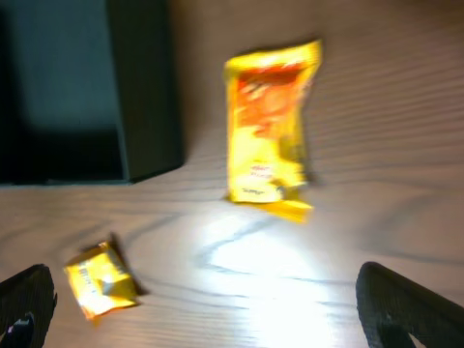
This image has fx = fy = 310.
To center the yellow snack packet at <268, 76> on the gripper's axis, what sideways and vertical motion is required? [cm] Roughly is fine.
The gripper should go 5 centimeters to the right and 4 centimeters up.

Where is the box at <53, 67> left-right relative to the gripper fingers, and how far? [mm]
Should be 149 millimeters to the left.

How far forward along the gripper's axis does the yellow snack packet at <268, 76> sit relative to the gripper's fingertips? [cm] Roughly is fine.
15 centimeters.

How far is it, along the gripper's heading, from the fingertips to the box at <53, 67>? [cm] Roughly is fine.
It's 26 centimeters.

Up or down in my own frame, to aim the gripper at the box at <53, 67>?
For pointing at the box at <53, 67>, the required vertical shift in gripper coordinates is up.

